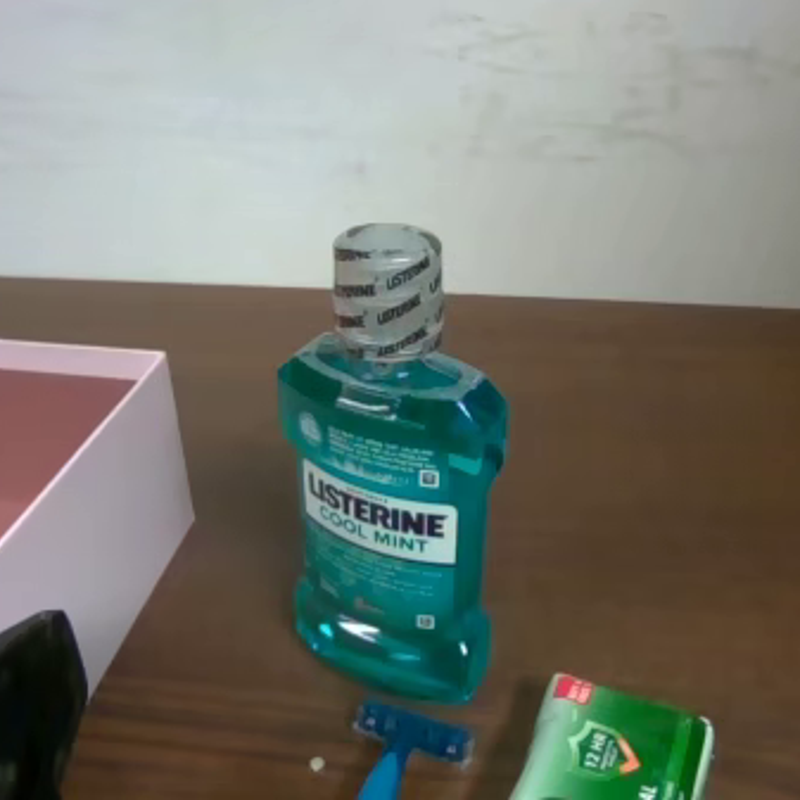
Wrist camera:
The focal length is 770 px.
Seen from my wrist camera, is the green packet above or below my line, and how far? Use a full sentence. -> On the wrist cam picture, the green packet is away from where the fingers aim, vertically, by 5.5 in down.
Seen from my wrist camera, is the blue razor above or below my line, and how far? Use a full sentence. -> On the wrist cam picture, the blue razor is away from where the fingers aim, vertically, by 6.1 in down.
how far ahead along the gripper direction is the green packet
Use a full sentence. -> Along the gripper's pointing direction, the green packet lies ahead of the fingertips by 4.0 in.
